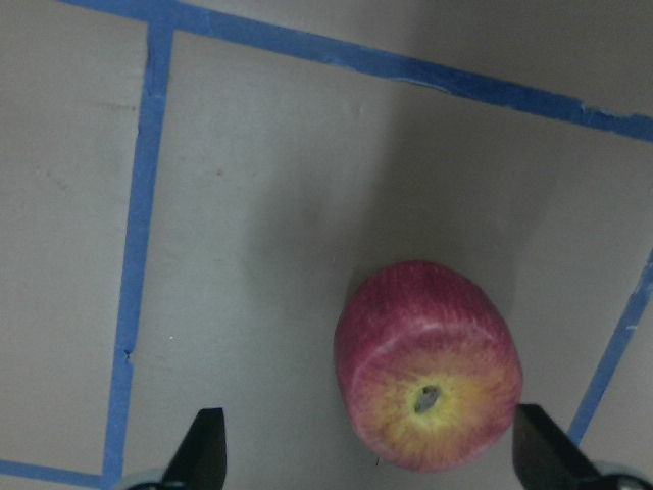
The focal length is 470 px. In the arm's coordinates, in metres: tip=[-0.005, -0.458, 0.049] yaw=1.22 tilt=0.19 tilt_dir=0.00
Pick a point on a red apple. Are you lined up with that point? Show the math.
Red apple: pixel (430, 372)
Where the gripper would land: (361, 398)
Offset right in the picture ≈ 0.024 m
Offset up in the picture ≈ 0.010 m
Picture right, in the arm's axes = (cos(yaw), sin(yaw)) = (cos(1.22), sin(1.22)) = (0.344, 0.939)
Picture up, in the arm's axes = (-sin(yaw), cos(yaw)) = (-0.939, 0.344)
Move = offset right * picture right + offset up * picture up = 0.024 * (0.344, 0.939) + 0.010 * (-0.939, 0.344) = (-0.001, 0.026) m
Target = tip + move = (-0.005, -0.458) + (-0.001, 0.026) = (-0.006, -0.432) m
Length of the move = sqrt((-0.001)^2 + 0.026^2) = 0.026 m
Lined up (within 0.02 m)? 0.026 >= 0.02, so no
